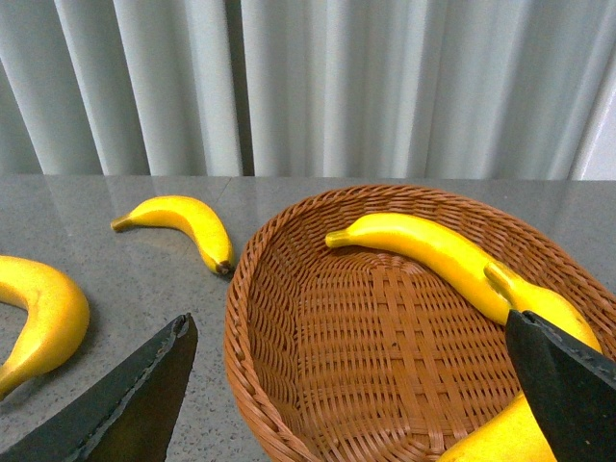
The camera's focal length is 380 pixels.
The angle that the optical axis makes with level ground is 29°.
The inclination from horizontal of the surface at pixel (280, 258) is 66°.
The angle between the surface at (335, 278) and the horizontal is 3°.
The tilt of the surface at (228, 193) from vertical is 90°.
